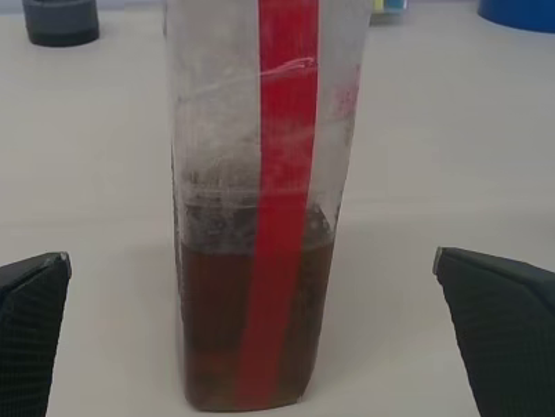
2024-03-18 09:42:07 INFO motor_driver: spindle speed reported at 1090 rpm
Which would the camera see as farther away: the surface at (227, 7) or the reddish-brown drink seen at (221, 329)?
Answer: The reddish-brown drink seen at (221, 329).
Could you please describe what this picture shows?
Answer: A clear, squarish container with a red stripe, partly filled with dark brown liquid, stands on a pale surface between two black gripper fingers.
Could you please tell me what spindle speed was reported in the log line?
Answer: 1090 rpm
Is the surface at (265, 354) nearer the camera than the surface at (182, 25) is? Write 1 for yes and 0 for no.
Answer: 0
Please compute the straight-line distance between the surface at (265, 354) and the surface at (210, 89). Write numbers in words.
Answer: Eight centimetres.
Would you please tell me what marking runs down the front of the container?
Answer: A red vertical stripe
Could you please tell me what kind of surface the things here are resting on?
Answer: A pale, off-white flat surface
